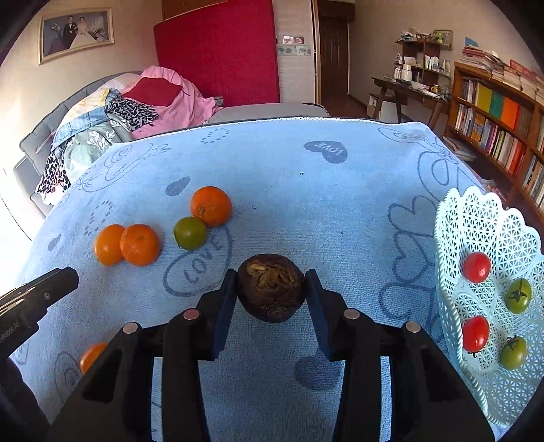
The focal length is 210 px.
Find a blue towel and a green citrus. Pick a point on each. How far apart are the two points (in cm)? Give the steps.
Blue towel: pixel (306, 190), depth ≈ 22.6 cm
Green citrus: pixel (190, 233), depth ≈ 16.7 cm
Offset in the image plane ≈ 11.6 cm
Depth offset = 22.6 - 16.7 = 5.9 cm
Distance = √(offset in the image plane² + depth offset²) = √(11.6² + 5.9²) = 13.0 cm
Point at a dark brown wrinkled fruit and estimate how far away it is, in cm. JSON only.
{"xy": [271, 287], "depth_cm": 10.3}
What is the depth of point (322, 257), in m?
0.167
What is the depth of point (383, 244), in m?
0.168
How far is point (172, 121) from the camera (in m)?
1.174
